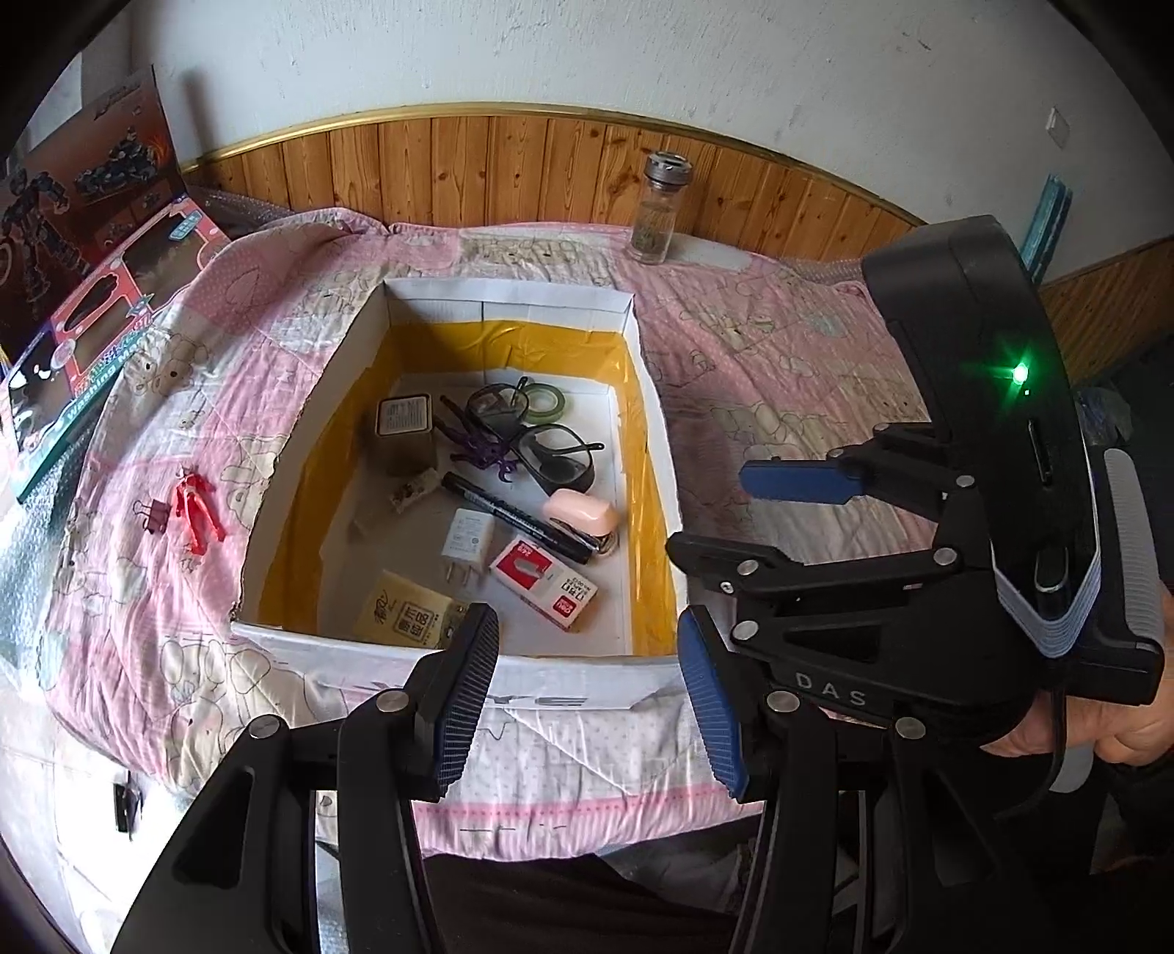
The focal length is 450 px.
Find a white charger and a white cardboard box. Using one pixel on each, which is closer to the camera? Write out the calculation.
White charger: at (465, 543), depth: about 31.8 cm
White cardboard box: at (513, 296), depth: about 35.8 cm
Compare the depths: 31.8 < 35.8
Closer: white charger
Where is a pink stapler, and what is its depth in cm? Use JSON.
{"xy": [582, 514], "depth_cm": 32.6}
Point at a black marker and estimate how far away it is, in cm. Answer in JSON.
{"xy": [519, 518], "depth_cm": 34.8}
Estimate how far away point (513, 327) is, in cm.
38.7
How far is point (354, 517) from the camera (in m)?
0.331
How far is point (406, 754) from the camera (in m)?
0.067
